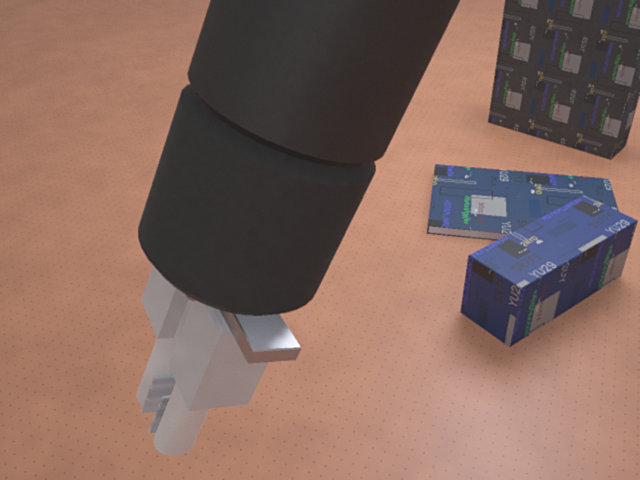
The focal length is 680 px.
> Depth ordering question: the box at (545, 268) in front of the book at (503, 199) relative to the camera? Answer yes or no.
yes
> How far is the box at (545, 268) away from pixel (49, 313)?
around 19.4 inches
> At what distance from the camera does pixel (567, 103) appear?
around 37.6 inches
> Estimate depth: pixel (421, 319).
around 26.9 inches
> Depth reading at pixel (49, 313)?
around 27.4 inches
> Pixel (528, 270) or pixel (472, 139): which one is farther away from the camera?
pixel (472, 139)
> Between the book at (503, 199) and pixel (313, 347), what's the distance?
around 13.4 inches
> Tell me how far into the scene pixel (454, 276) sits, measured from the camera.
around 29.1 inches
